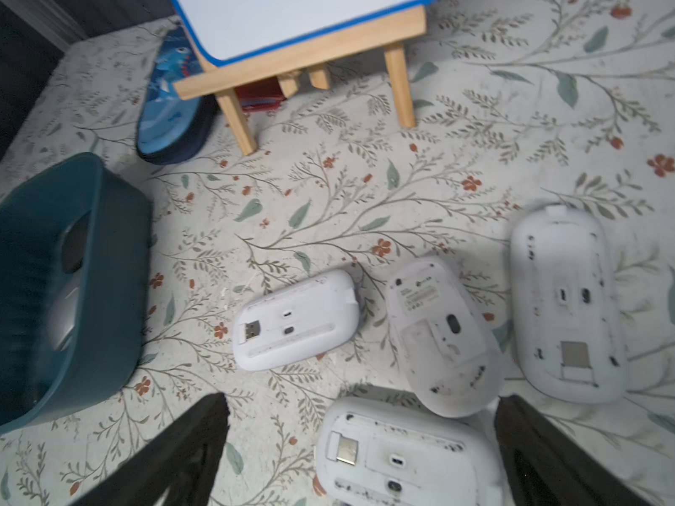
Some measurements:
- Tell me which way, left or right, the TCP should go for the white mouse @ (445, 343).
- right
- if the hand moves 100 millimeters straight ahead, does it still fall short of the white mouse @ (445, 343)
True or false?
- false
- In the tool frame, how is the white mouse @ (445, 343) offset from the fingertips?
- 49 millimeters to the right / 40 millimeters down / 71 millimeters forward
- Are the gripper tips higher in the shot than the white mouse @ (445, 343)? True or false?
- false
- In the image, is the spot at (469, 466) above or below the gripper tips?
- below
